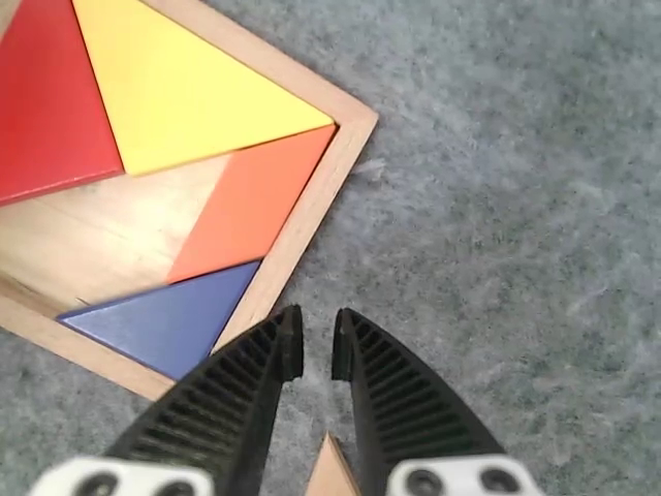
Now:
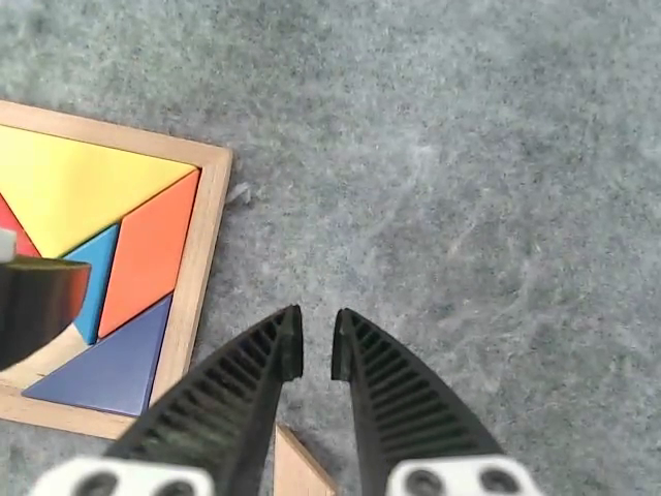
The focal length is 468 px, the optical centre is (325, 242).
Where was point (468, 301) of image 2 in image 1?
[569, 366]
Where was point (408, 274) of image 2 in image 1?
[516, 316]
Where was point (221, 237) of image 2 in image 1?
[331, 210]
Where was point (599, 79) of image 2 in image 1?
out of view
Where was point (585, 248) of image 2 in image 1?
out of view
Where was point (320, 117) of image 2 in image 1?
[484, 109]
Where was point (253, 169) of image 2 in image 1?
[394, 146]
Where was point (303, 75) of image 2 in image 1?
[482, 53]
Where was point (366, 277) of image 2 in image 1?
[469, 304]
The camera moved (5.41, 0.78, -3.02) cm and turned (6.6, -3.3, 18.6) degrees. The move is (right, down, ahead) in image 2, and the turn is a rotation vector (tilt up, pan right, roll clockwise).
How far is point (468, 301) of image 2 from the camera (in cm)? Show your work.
In image 1: (569, 366)
Lens distortion: small
Without the rotation = (569, 366) rotated by (-6.6, 3.3, -18.6) degrees = (650, 334)
Parallax in x = 650 − 468 = 182 px
Pixels from centre = 650 − 325 = 325 px
Depth = (focal length × move right − pixels from centre × move ahead) / parallax = (468 × 5.41 − 325 × (-3.02)) / 182 = (2531.88 − (-981.5)) / 182 = 3513.38 / 182 = 19.3 cm
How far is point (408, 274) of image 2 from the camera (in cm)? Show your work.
In image 1: (516, 316)
Lens distortion: small
Without the rotation = (516, 316) rotated by (-6.6, 3.3, -18.6) degrees = (575, 301)
Parallax in x = 575 − 408 = 167 px
Pixels from centre = 575 − 325 = 250 px
Depth = (focal length × move right − pixels from centre × move ahead) / parallax = (468 × 5.41 − 250 × (-3.02)) / 167 = (2531.88 − (-755)) / 167 = 3286.88 / 167 = 19.7 cm
